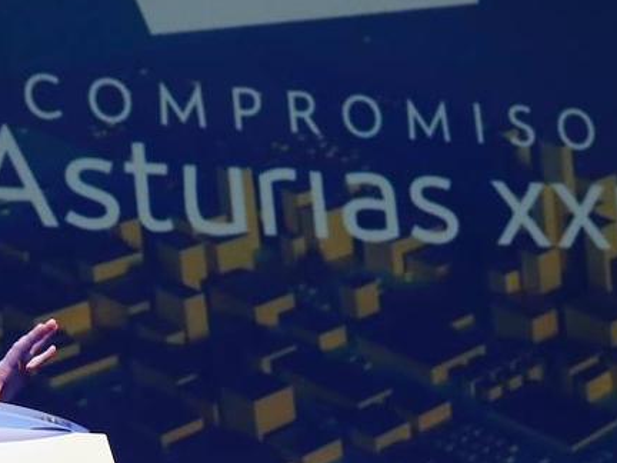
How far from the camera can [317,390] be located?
4707mm

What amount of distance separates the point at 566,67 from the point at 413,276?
0.74 meters

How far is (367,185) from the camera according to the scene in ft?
16.1

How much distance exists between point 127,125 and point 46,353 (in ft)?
7.82

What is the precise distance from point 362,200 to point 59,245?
2.61 feet

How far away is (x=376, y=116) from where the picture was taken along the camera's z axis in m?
4.96

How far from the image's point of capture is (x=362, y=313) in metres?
4.81

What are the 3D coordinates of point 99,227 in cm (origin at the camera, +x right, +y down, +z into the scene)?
(-46, -1, 453)

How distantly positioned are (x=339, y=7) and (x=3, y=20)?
881mm

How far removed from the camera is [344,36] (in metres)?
4.98

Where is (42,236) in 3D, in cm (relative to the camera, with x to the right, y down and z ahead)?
(-58, 1, 445)

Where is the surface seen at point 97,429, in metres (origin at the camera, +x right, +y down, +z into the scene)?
(-0.44, 0.42, 4.30)

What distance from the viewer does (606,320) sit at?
5111 millimetres

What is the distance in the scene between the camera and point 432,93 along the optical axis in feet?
16.6

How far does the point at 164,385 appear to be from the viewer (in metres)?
4.51

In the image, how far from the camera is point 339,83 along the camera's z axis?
4.94 meters

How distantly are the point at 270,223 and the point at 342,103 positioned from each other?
37 cm

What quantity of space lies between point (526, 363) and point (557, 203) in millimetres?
422
